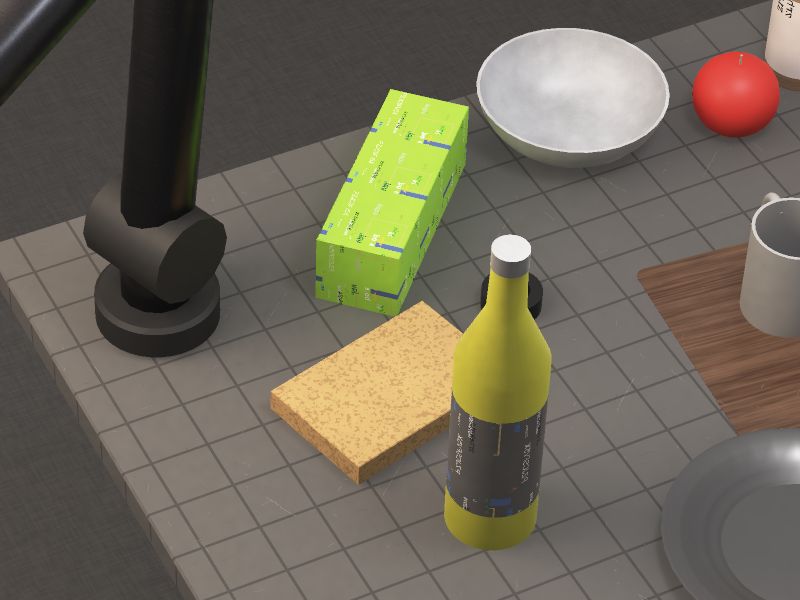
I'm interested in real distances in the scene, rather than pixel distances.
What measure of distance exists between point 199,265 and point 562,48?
1.599ft

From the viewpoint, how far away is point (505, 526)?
236.9 cm

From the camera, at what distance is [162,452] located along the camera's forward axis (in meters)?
2.453

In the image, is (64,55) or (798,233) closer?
(798,233)

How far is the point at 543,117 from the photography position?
9.084 feet

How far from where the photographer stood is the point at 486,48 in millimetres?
3899

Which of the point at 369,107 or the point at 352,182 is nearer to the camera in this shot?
the point at 352,182

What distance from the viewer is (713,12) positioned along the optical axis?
156.23 inches

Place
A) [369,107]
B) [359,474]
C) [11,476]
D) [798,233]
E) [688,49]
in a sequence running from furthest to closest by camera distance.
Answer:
[369,107], [11,476], [688,49], [798,233], [359,474]

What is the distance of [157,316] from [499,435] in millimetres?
376

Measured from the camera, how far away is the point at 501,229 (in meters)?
2.662

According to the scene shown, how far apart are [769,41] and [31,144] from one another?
48.81 inches

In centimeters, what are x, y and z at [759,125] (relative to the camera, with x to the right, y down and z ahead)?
(33.4, -16.2, 273.1)

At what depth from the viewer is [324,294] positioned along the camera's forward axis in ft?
8.477

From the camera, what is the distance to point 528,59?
2784 mm

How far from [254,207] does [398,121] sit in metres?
0.153

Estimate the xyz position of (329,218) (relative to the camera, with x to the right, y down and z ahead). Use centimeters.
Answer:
(-6.1, -7.1, 256.0)
